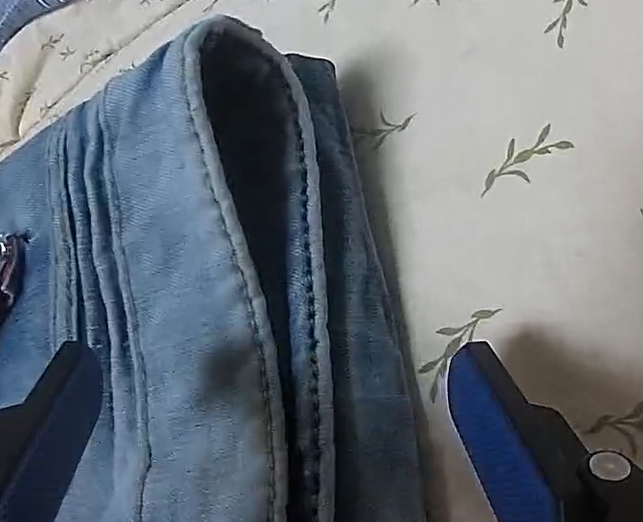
Now find how far the jeans seen at <184, 337> is from pixel <559, 252>. (Unit: millimetres) No need to be exact. Tell me briefly.

I get 96mm.

How far does the jeans seen at <184, 337> lie from the point of view of this shot, in millimetres? No need to be exact. Tell me briefly.

The camera is 146mm from the jeans seen at <184, 337>.

Determine whether pixel <261, 226> is positioned at a distance of less than 300mm from the camera. Yes or no?

Yes

What is the depth value of pixel <623, 4>, in millimetres? No need to be exact. Tell me briefly.

Looks like 137mm.

Verify: pixel <607, 130> has smaller depth from the camera than pixel <491, 160>. Yes or no?

Yes

Tell me the distance between the camera and pixel <559, 252>. (Unit: millimetres) No need to be exact. Tell me briefly.

It's 137mm away.

What's the 3D distance pixel <607, 130> to pixel <46, 54>, in millimetres? No need to be exact. Tell me briefly.

Just about 460mm.

Which is closest to the camera between pixel <206, 419> and pixel <46, 54>? Tell me briefly.

I'd say pixel <206, 419>.

